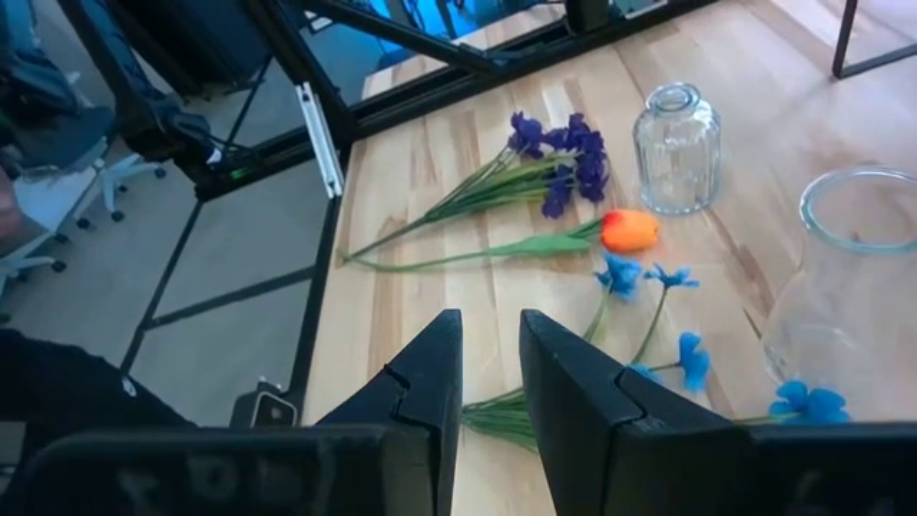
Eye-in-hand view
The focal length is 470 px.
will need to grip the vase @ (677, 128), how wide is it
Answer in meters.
approx. 0.06 meters
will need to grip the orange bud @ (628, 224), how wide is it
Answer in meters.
approx. 0.04 meters
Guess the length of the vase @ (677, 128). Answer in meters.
approx. 0.10 meters
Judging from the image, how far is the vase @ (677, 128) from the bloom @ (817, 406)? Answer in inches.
approx. 8 inches
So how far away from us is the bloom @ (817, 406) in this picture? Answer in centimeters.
approx. 26 centimeters
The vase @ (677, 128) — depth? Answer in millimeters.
approx. 330 millimeters
